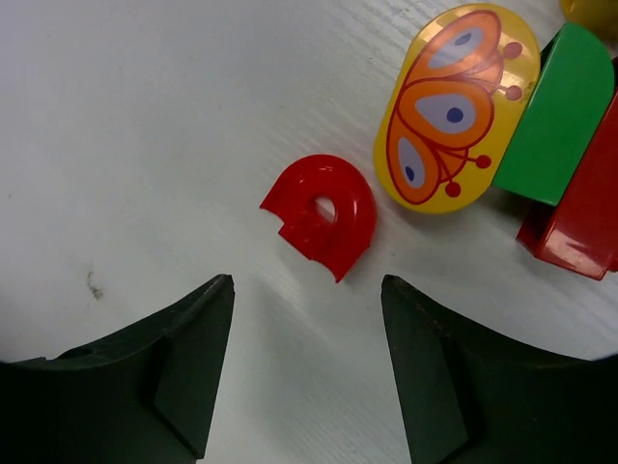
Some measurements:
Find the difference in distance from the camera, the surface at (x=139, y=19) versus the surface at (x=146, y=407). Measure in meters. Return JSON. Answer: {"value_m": 0.108}
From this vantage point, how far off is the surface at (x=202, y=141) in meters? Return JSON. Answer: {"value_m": 0.181}
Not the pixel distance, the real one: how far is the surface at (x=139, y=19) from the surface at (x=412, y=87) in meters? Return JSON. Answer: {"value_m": 0.144}
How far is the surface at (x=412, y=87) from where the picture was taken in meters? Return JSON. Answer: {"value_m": 0.117}
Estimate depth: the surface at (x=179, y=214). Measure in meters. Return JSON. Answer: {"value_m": 0.191}
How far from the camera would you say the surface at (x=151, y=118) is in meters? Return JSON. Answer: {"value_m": 0.189}
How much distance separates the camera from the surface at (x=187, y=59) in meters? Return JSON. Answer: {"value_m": 0.177}
